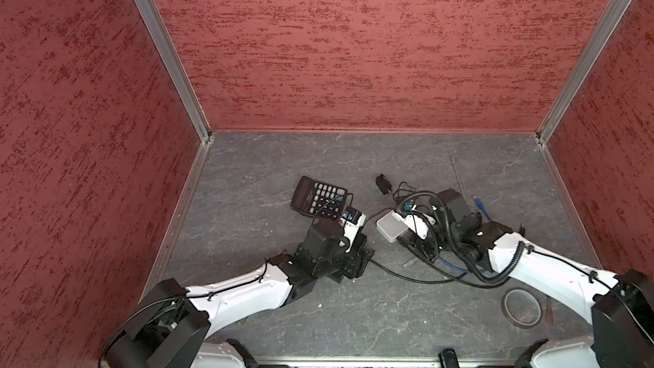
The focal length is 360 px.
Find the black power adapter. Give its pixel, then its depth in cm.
(382, 182), 106.2 cm
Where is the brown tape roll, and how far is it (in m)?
(522, 308), 0.862 m
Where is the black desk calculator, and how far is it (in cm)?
(312, 197), 103.7 cm
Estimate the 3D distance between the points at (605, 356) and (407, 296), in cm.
46.8
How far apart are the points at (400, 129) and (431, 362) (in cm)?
75.2
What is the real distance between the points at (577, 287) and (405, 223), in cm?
36.0
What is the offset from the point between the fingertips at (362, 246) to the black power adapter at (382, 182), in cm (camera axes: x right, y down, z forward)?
6.0, -14.7, 19.3
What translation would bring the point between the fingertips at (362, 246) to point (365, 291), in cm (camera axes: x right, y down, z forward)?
0.6, 11.7, 2.2
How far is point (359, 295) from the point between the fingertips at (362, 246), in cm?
12.4
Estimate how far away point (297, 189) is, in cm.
103.8
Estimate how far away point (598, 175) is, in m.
1.007
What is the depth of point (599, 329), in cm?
45.8
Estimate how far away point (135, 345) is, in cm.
44.0
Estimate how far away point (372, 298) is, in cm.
87.9
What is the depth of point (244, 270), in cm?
92.5
